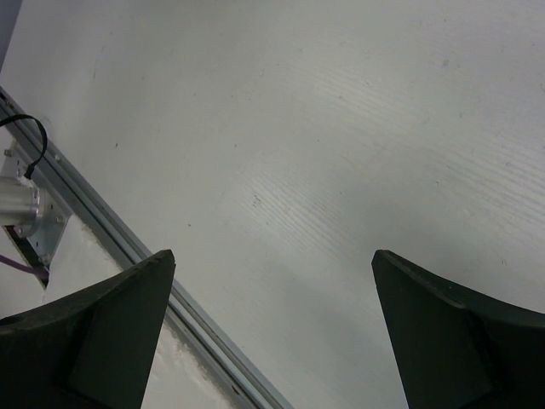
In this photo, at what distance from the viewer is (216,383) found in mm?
287

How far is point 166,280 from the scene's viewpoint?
140 millimetres

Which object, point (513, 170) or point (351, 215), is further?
point (351, 215)

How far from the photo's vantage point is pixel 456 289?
0.096 meters

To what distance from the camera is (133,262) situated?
0.355 meters

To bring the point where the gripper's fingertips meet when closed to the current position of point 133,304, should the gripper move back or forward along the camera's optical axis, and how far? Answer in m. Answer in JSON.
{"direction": "back", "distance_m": 0.041}

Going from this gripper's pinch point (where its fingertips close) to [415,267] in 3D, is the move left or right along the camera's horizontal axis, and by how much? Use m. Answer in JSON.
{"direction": "right", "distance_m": 0.052}

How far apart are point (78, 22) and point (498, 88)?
19.72 inches

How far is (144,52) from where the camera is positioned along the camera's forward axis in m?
0.372

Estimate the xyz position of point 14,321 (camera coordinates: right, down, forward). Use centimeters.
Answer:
(-6.0, 2.6, 7.6)

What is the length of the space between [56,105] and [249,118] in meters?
0.334

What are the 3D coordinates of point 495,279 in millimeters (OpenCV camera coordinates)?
(129, 43, 196)

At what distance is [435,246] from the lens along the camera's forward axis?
213mm

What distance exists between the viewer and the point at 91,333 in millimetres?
83

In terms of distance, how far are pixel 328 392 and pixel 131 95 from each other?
14.07 inches

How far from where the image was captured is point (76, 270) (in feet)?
1.318

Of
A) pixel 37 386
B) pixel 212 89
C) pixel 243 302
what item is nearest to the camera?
pixel 37 386

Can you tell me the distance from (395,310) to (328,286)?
0.125 meters

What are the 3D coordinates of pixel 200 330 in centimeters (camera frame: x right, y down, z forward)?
(-6.9, 11.2, 30.3)

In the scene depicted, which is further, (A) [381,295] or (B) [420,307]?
(A) [381,295]

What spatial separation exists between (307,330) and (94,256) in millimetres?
273

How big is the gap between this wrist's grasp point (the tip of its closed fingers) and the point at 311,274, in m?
0.113

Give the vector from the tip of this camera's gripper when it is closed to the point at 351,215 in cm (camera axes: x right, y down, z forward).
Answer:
(5.6, -1.7, 9.3)

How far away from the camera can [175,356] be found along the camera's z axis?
31.2cm

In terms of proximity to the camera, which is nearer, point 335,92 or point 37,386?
point 37,386

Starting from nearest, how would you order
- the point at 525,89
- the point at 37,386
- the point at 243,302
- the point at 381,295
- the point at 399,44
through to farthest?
1. the point at 37,386
2. the point at 381,295
3. the point at 525,89
4. the point at 399,44
5. the point at 243,302

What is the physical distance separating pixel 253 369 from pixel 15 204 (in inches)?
14.76
